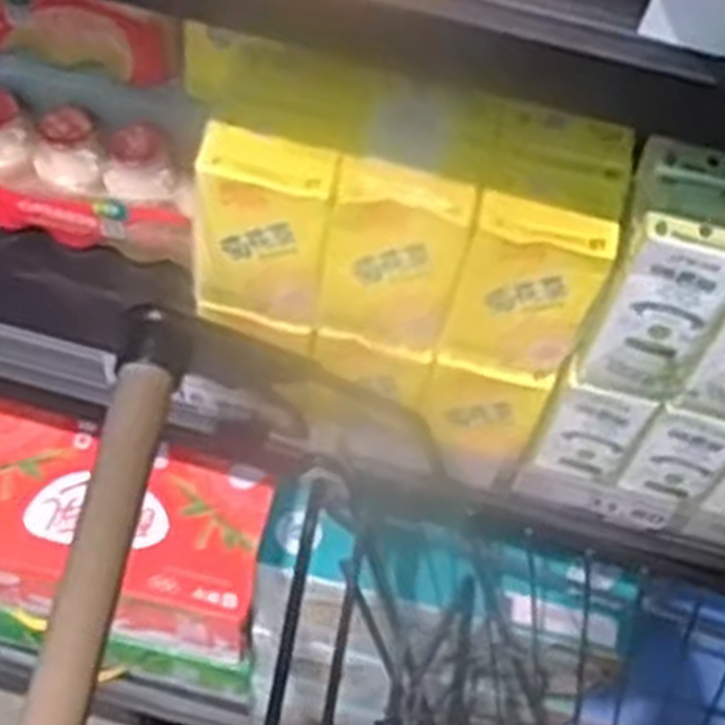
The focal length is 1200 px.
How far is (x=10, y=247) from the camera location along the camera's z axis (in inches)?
31.17

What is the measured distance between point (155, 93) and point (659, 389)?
1.138ft

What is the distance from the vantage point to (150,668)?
1.180 meters

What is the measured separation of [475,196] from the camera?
56.1 centimetres

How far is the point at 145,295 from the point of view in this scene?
776mm

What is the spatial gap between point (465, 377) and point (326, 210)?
0.445 ft

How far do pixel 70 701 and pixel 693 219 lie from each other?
33.1 centimetres

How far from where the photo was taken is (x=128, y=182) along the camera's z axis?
2.390ft

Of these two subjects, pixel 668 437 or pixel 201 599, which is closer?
pixel 668 437

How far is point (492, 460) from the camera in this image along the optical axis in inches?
27.70

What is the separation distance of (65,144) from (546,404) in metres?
0.321

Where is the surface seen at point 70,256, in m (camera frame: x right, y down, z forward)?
(-0.191, -0.068, 0.784)

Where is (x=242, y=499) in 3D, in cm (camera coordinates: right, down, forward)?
(-9.6, 11.0, 95.2)

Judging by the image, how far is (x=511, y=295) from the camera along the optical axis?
594 millimetres

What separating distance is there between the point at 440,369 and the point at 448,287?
66 millimetres

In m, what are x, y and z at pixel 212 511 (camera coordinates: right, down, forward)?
(-0.120, 0.119, 0.942)

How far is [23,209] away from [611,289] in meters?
0.377

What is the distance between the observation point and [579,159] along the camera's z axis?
57.8 centimetres

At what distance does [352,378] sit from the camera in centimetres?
67.2
